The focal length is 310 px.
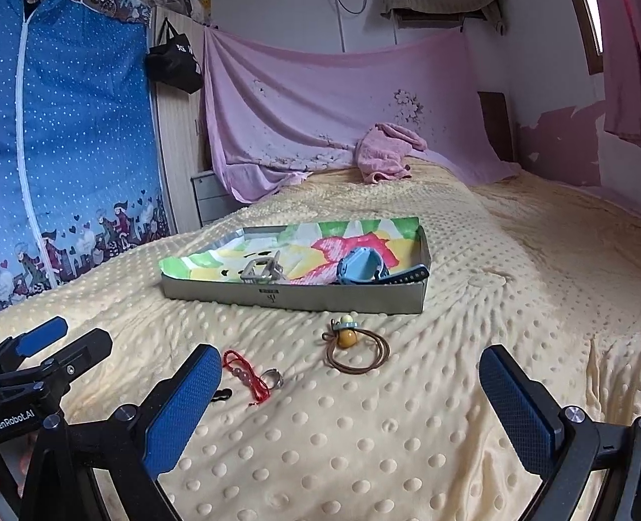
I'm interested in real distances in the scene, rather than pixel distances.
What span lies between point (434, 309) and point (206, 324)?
0.25 m

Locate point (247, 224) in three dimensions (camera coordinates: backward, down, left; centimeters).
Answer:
(-69.2, -8.3, 17.0)

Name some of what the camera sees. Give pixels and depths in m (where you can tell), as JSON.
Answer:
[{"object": "ring", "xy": [274, 376]}, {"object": "black hair clip", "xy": [222, 395]}, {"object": "silver buckle", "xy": [261, 270]}, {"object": "red string bracelet", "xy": [246, 375]}, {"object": "grey tray", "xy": [296, 300], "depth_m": 0.329}, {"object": "amber bead", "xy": [347, 339], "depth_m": 0.271}]

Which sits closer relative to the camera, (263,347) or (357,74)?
(263,347)

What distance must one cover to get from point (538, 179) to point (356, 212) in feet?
3.23

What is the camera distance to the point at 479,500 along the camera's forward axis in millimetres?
112

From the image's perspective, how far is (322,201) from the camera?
3.117ft

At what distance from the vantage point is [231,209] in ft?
5.33

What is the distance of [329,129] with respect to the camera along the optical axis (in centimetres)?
162.9

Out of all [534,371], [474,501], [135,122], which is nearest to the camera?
[474,501]

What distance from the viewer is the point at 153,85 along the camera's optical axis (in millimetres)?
1215

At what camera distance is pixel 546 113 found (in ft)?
3.65

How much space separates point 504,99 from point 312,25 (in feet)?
4.38

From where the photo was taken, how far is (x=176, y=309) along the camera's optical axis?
1.173 feet

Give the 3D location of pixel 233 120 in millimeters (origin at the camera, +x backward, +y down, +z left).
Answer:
(-1617, -813, 525)

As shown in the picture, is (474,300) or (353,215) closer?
(474,300)

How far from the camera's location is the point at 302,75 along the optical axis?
1.66 meters

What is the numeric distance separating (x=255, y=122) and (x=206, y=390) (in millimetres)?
1810
